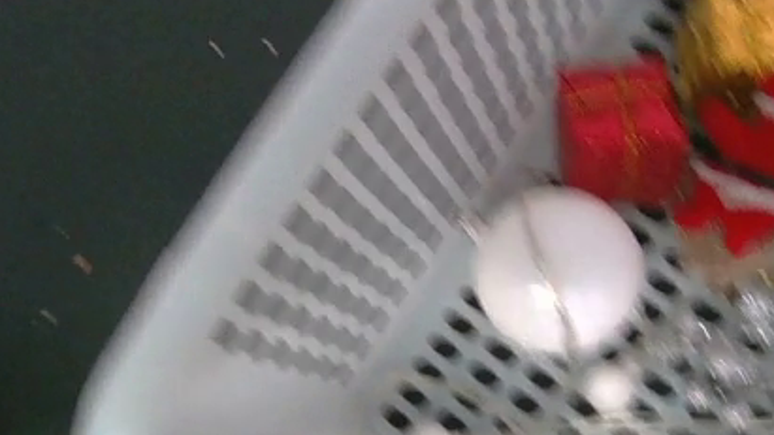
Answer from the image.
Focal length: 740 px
Suppose the red gift box located at (624, 142) moved straight down the image without any sideways drift. Would it end up in the right half of the frame?
=> Yes.
Of two statements, 'the white ball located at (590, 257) is left of the centre' and 'the white ball is right of the centre', which is true, the first or the second?
=> The second.
